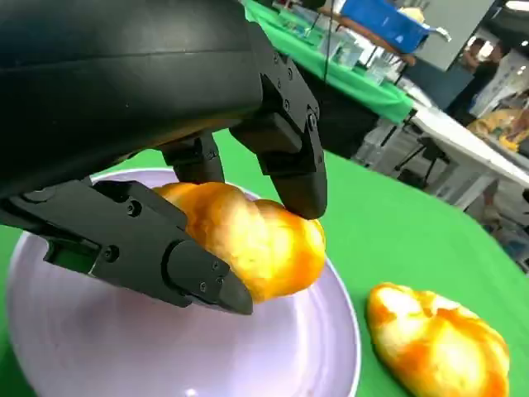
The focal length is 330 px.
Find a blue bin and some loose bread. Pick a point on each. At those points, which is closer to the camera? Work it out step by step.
Blue bin: at (388, 16), depth ≈ 84.0 cm
Loose bread: at (437, 342), depth ≈ 21.2 cm
Comparison: 21.2 < 84.0
Answer: loose bread
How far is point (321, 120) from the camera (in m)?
0.875
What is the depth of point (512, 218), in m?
3.161
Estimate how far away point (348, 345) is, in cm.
20.0
